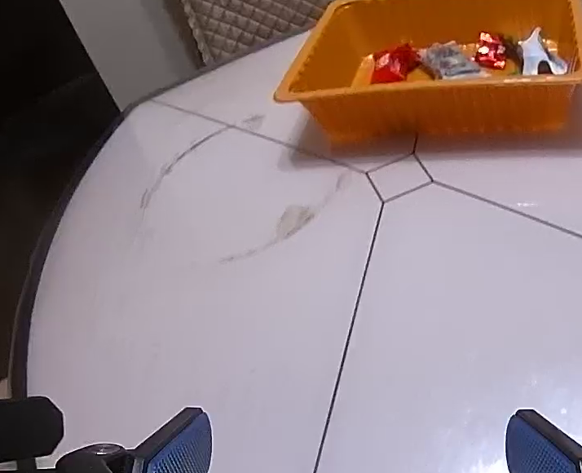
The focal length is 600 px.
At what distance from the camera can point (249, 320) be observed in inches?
17.75

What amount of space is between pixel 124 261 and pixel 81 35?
1181mm

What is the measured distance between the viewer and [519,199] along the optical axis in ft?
1.449

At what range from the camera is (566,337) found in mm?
348

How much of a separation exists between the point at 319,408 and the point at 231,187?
266 millimetres

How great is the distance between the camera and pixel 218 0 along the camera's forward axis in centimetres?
128.6

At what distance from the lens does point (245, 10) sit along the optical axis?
130.8 cm

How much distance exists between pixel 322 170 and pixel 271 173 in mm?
52

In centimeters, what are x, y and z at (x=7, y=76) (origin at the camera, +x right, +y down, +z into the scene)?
(-153.8, -86.8, 296.3)

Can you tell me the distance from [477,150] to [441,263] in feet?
0.424

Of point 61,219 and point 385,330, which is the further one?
point 61,219

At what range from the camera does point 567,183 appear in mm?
435

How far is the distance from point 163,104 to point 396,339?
501 mm

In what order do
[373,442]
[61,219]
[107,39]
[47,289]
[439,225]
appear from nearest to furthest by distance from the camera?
[373,442] < [439,225] < [47,289] < [61,219] < [107,39]

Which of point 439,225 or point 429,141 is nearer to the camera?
point 439,225

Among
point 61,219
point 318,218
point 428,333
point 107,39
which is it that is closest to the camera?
point 428,333

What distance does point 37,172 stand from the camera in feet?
8.274

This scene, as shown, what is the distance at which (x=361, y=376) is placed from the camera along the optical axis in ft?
1.254

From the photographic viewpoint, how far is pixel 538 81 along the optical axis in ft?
1.410

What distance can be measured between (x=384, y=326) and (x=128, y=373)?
0.662 ft

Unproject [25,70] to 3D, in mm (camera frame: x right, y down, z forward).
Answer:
(-1422, -885, 2949)

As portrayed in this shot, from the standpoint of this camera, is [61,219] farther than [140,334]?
Yes

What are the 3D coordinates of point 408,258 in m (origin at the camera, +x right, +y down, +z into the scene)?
(0.086, 0.016, 0.440)
